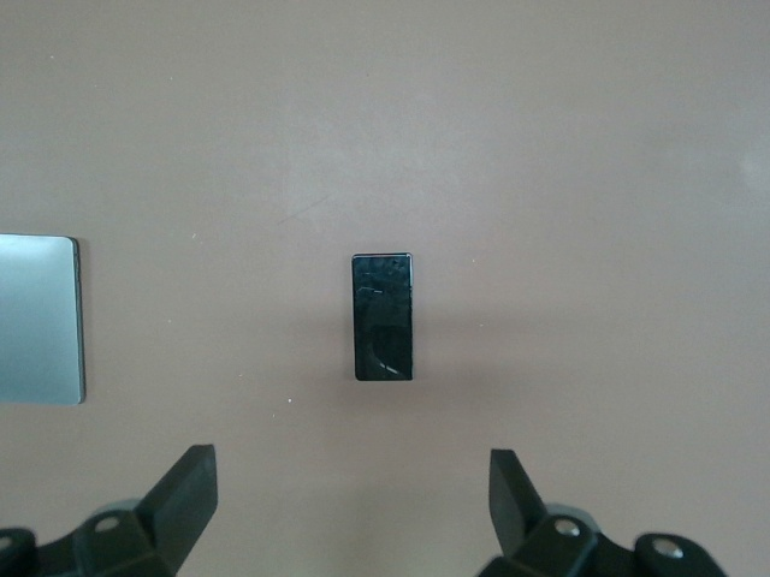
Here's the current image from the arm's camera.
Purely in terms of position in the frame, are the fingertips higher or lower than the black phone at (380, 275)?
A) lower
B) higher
A
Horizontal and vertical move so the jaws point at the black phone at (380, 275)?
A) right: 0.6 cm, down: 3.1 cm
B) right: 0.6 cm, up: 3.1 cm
B
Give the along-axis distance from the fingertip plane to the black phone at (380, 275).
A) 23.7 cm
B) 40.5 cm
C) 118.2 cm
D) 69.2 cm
B
